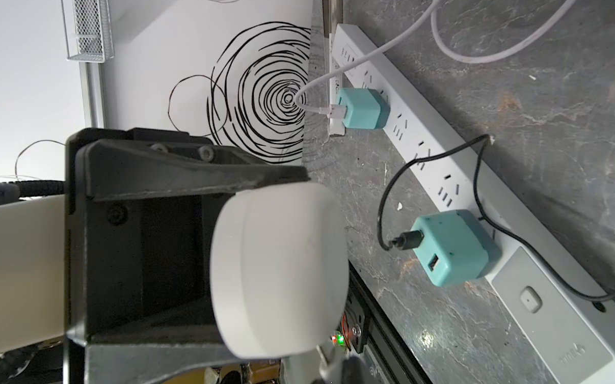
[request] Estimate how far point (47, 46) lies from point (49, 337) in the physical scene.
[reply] About 23.8 inches
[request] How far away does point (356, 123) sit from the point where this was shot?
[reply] About 14.2 inches
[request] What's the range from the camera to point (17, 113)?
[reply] About 23.7 inches
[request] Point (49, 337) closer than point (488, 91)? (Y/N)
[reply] Y
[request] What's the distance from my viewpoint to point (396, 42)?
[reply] About 13.8 inches
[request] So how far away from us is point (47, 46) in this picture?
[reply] About 22.4 inches
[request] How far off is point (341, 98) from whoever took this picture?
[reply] About 14.6 inches
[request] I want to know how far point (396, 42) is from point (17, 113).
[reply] About 24.9 inches
